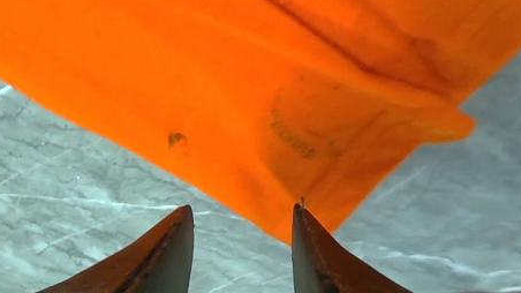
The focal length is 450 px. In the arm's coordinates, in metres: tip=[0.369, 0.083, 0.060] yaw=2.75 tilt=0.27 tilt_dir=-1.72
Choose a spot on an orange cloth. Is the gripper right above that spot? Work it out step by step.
Orange cloth: pixel (269, 39)
Going straight down, the gripper lands at: (252, 145)
Error right in the picture ≈ 0.007 m
Error up in the picture ≈ 0.044 m
Picture right, in the arm's axes = (cos(yaw), sin(yaw)) = (cos(2.75), sin(2.75)) = (-0.924, 0.382)
Picture up, in the arm's axes = (-sin(yaw), cos(yaw)) = (-0.382, -0.924)
Move = error right × picture right + error up × picture up = 0.007 × (-0.924, 0.382) + 0.044 × (-0.382, -0.924) = (-0.023, -0.038) m
Goal = tip + move = (0.369, 0.083) + (-0.023, -0.038) = (0.346, 0.045) m
Distance to move = √((-0.023)² + (-0.038)²) = 0.044 m
Lined up (within 0.02 m)? 0.044 ≥ 0.02, so no
